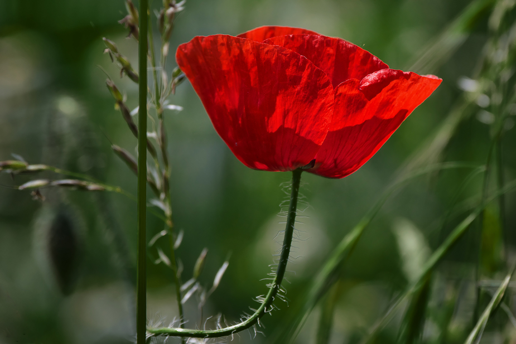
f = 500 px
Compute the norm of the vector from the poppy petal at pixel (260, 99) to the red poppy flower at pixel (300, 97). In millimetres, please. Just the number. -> 11
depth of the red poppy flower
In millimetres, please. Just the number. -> 132
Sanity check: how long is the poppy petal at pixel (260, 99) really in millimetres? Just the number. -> 45
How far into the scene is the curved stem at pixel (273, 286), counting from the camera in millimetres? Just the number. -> 117
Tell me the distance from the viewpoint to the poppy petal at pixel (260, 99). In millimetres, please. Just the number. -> 133
